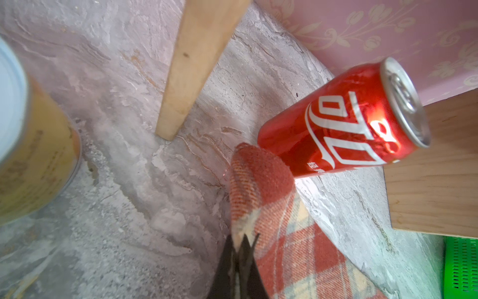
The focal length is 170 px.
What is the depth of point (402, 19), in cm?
24.1
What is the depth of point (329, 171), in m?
0.132
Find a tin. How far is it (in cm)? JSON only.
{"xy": [40, 144], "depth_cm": 6.7}
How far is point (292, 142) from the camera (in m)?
0.137
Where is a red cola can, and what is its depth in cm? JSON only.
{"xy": [359, 123], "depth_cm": 9.6}
